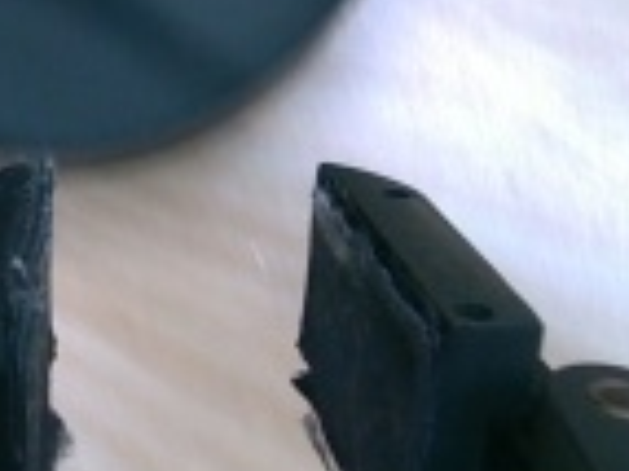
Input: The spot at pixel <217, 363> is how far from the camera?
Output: Roughly 0.208 m from the viewpoint.
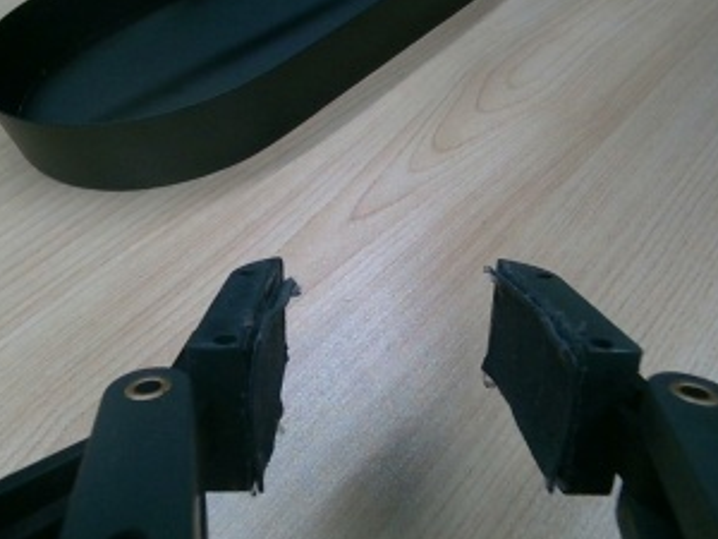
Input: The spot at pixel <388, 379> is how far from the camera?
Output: Roughly 0.144 m from the viewpoint.
